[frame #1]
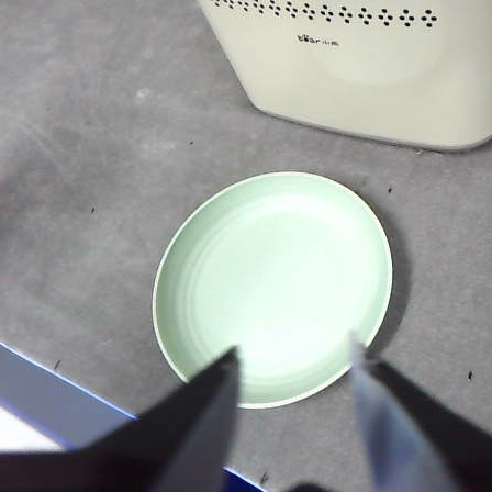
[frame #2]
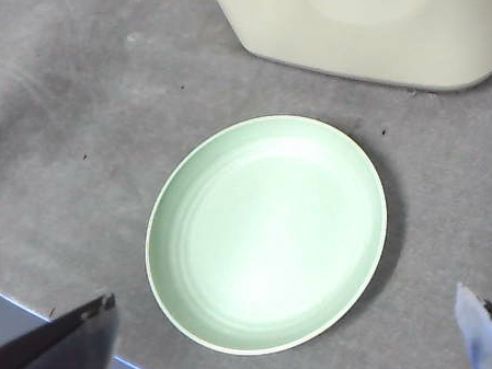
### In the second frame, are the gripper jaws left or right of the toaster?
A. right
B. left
B.

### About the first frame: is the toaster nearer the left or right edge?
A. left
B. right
B.

